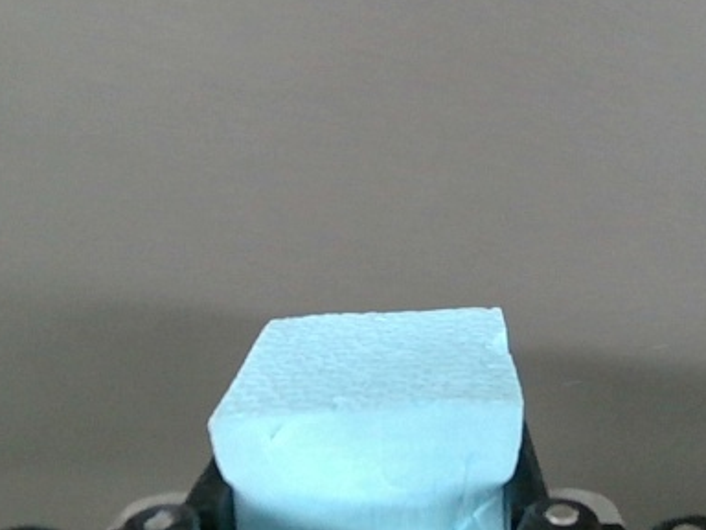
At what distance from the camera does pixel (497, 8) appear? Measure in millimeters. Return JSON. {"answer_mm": 304}
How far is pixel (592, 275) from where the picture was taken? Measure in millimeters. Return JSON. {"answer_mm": 317}
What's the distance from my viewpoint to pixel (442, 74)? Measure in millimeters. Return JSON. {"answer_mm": 311}
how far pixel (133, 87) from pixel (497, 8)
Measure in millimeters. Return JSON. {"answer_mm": 167}
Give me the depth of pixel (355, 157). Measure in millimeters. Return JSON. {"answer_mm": 321}
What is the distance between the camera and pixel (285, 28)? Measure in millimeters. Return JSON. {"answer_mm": 316}
